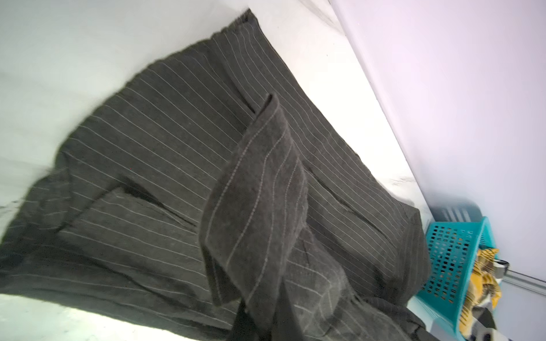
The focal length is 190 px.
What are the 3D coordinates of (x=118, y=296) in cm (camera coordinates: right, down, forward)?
(-14.5, 11.0, 17.9)

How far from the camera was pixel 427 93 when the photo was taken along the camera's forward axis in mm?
355

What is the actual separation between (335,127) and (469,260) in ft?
1.383

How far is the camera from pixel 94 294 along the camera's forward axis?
0.170 m

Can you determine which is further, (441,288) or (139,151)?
(441,288)

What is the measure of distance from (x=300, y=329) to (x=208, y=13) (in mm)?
265

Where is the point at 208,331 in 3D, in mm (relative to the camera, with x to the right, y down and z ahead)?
(-77, 178, 229)

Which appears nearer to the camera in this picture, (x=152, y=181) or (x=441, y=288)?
(x=152, y=181)

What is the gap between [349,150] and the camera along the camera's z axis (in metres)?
0.350

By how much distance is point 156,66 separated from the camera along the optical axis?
7.25 inches

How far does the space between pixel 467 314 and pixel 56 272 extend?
26.28 inches

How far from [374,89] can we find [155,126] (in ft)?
1.272

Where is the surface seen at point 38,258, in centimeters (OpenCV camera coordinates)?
(-17.9, 6.3, 14.4)

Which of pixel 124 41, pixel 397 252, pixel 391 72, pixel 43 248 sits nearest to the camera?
pixel 43 248

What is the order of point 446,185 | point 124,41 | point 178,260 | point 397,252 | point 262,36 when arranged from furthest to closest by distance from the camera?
point 446,185 > point 397,252 > point 262,36 > point 178,260 > point 124,41

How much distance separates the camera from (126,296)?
7.17 inches

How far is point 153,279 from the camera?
194 mm

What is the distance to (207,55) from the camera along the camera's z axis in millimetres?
208

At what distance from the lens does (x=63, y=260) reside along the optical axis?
15.3 cm

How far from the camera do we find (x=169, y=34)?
19.0 centimetres

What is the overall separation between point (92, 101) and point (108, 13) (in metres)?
0.074

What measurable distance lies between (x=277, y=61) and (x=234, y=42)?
2.45 inches

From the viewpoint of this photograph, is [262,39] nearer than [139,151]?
No
